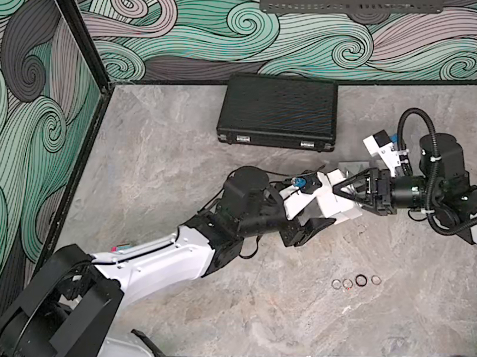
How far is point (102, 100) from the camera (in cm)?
126.2
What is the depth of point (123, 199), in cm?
99.7
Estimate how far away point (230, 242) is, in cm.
65.7
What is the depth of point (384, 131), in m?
0.789
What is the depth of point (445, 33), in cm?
115.8
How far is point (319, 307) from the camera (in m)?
0.842
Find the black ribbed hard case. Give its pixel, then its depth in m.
(273, 118), 1.125 m
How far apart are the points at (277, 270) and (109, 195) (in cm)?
43.3
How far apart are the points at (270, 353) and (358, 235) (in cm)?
29.9
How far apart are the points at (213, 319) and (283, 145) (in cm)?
43.1
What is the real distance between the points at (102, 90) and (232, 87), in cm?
41.4
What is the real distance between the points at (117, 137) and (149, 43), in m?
0.269
